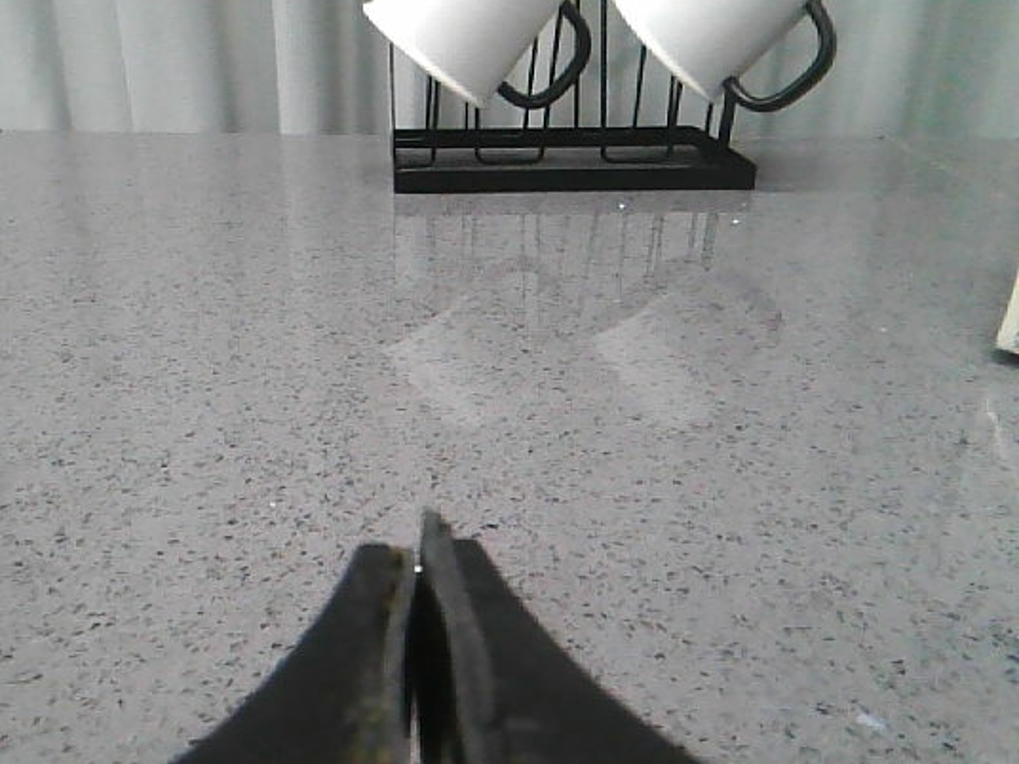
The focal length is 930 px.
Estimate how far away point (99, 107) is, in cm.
74.5
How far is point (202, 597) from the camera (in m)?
0.23
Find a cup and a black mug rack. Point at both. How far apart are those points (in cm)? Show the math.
Cup: pixel (708, 25), depth ≈ 51.1 cm
Black mug rack: pixel (569, 152), depth ≈ 67.1 cm
Gap across the image ≈ 5.5 cm
Depth gap = 67.1 - 51.1 = 16.0 cm
Distance = sqrt(gap across the image^2 + depth gap^2) = sqrt(5.5^2 + 16.0^2) = 16.9 cm
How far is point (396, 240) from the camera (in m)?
0.50
